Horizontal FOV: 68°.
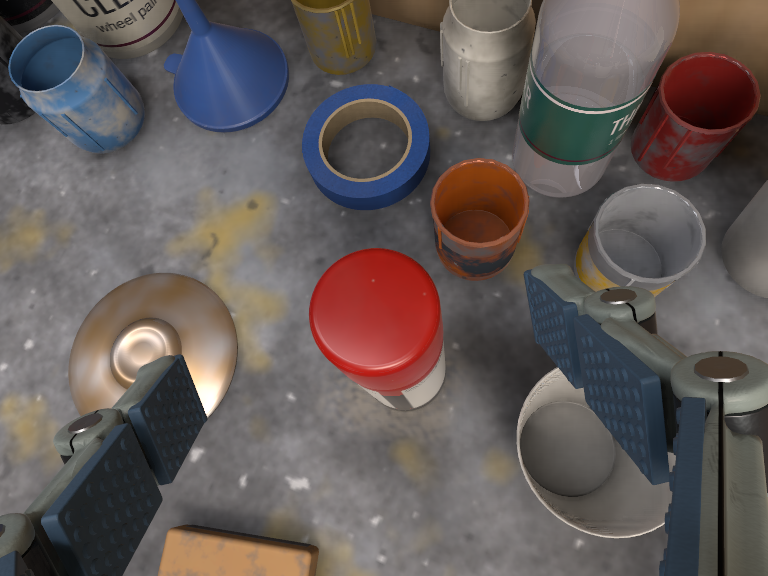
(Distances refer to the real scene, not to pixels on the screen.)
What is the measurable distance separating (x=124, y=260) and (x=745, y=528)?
528mm

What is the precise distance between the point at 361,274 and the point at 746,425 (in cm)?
19.7

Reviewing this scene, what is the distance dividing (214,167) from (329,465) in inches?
11.48

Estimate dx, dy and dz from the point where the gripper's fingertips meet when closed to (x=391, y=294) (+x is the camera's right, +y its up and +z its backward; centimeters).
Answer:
(1.1, 1.9, -10.3)

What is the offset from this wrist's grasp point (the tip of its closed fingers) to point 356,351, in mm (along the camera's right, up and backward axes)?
(-6, -7, -97)

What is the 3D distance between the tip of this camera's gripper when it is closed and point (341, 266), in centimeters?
11.5

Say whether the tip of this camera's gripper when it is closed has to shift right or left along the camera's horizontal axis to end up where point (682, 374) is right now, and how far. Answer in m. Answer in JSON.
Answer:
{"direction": "right", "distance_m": 0.060}

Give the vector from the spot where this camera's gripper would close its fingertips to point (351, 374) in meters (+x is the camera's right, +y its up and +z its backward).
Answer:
(-0.008, -0.019, -0.102)

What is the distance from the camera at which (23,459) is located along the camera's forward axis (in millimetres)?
475

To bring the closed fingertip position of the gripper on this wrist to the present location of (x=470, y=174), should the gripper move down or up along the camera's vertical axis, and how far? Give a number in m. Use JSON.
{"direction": "up", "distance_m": 0.108}

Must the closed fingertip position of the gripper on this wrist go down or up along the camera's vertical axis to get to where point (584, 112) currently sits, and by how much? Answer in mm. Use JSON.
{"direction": "up", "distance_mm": 135}

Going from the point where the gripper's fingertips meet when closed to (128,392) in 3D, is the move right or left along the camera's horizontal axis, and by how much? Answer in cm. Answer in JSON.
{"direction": "left", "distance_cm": 6.4}

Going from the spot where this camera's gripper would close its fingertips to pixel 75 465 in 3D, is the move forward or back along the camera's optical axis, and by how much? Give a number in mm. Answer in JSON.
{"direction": "back", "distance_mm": 43}

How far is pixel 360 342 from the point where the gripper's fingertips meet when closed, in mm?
98

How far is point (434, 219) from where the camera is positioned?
40.3 centimetres

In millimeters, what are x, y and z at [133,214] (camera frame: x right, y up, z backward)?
(-233, 68, -530)

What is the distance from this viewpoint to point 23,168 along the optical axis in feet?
1.837

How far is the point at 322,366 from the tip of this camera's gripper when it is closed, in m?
0.306

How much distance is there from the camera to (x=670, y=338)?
443 millimetres

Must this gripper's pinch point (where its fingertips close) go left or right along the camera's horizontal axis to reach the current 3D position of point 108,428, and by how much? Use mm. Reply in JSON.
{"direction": "left", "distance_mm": 61}
